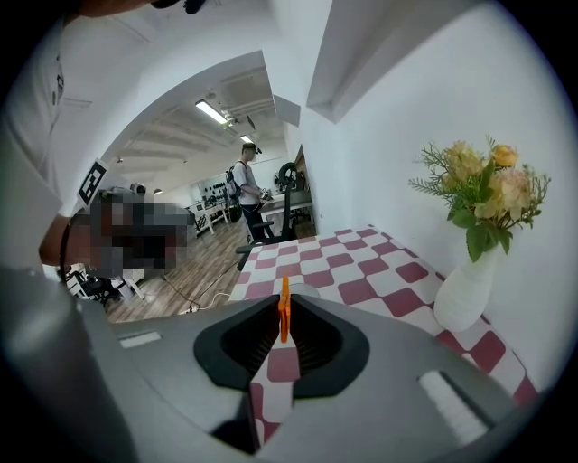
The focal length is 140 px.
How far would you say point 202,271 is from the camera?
202.1cm

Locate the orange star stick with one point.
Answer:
[284,312]

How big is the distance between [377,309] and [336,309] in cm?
27.6

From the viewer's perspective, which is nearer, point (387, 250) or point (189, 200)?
point (387, 250)

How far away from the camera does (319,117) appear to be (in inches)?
27.74

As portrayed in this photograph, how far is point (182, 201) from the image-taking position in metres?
4.280

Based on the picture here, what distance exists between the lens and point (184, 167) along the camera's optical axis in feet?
13.061

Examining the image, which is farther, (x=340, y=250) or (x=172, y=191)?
(x=172, y=191)

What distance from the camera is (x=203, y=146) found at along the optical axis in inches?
151.72

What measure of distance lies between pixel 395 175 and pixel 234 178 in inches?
71.74

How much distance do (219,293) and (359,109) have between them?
2.033m

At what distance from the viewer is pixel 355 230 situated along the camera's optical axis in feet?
2.039

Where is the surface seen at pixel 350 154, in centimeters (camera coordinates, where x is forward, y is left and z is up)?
(66.1, -33.9, 41.7)

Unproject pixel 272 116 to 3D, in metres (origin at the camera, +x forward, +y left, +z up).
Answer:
(3.372, 0.509, 3.387)

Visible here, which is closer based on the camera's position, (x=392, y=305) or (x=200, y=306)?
(x=392, y=305)

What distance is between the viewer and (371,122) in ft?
1.321

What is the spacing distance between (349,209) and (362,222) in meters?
0.188

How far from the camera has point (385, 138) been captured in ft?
1.207
